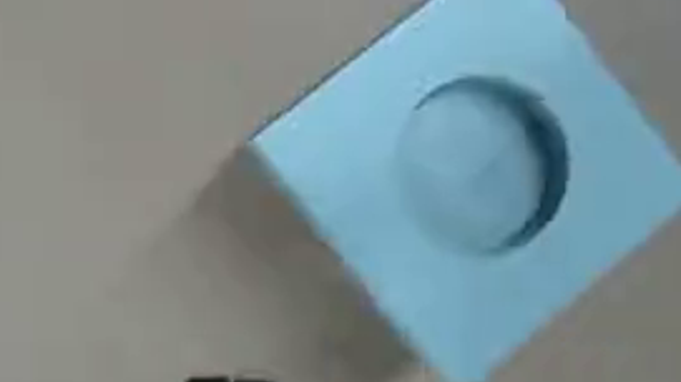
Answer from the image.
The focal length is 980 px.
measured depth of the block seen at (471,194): 28.5cm
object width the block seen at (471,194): 9.3cm
